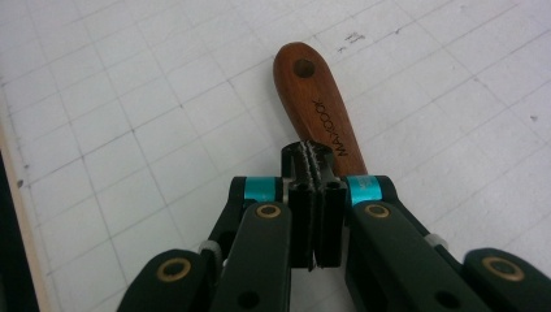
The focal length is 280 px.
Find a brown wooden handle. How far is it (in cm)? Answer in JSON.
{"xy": [317, 98], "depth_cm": 9.6}
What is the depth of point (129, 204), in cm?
11.1
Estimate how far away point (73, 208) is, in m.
0.11
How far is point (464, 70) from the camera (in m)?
0.12
